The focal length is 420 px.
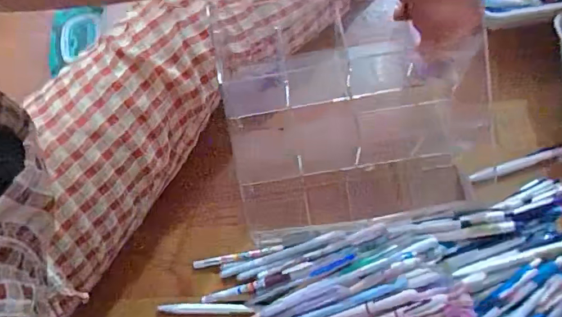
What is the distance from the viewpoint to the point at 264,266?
47.9 centimetres

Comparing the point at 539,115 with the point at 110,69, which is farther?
the point at 539,115

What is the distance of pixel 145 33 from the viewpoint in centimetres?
45.2

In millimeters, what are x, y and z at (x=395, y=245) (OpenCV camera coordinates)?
(118, 90, 439)

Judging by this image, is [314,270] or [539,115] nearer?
[314,270]

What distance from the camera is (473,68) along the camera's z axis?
530mm

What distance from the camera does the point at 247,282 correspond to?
1.562ft

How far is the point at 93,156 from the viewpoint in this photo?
1.396 ft

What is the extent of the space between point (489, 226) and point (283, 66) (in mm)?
288

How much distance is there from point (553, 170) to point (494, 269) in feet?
0.516

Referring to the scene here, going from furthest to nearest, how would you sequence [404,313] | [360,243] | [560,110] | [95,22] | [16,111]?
[95,22] > [560,110] > [360,243] > [404,313] > [16,111]

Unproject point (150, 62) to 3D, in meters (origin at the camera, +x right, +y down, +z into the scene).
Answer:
(-0.139, -0.102, 0.446)

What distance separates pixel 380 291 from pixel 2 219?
1.095 ft

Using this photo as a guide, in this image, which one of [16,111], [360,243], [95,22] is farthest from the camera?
[95,22]

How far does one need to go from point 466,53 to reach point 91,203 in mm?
408

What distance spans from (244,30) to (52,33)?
1.028 ft

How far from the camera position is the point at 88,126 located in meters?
0.427

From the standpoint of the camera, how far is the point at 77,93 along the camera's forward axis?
17.17 inches

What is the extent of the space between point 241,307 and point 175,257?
0.100 metres

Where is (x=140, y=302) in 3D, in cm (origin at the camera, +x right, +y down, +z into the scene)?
(-16.6, 16.9, 49.1)

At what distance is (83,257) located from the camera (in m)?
0.431

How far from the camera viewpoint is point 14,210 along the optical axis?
8.05 inches

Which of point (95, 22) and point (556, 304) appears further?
point (95, 22)
